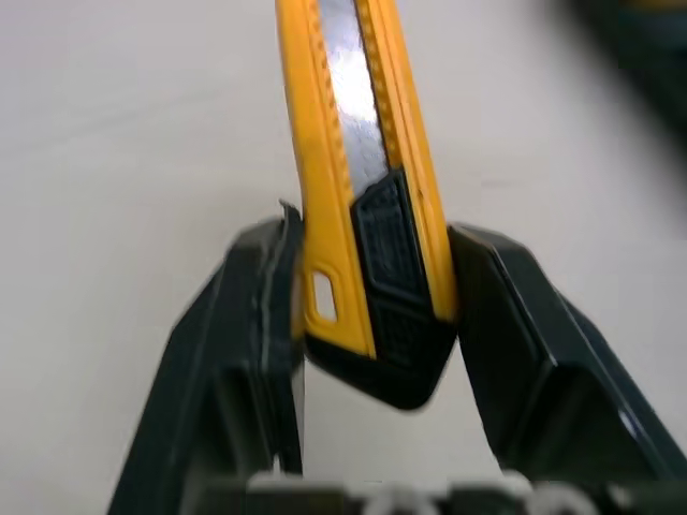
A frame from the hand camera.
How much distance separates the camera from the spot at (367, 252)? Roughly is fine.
Around 0.08 m.
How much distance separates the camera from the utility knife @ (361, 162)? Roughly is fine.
Around 0.09 m.
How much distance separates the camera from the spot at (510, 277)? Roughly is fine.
Around 0.07 m.
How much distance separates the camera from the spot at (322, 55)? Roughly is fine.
Around 0.10 m.
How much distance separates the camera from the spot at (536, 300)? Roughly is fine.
Around 0.06 m.
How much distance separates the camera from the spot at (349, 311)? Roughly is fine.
Around 0.08 m.
